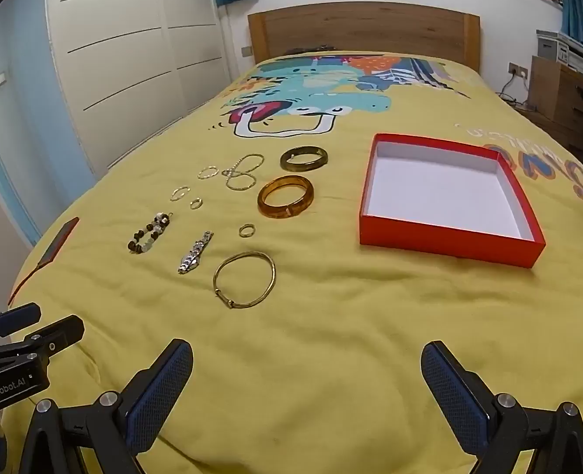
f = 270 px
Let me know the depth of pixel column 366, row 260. The depth at pixel column 366, row 260 is 25.2 cm.
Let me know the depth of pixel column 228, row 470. The depth at pixel column 228, row 470 is 13.2 cm.
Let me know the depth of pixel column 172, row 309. The depth at pixel column 172, row 309 is 25.6 cm.
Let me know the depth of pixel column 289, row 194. The depth at pixel column 289, row 194 is 36.2 cm.
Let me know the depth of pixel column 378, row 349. The depth at pixel column 378, row 349 is 18.4 cm.
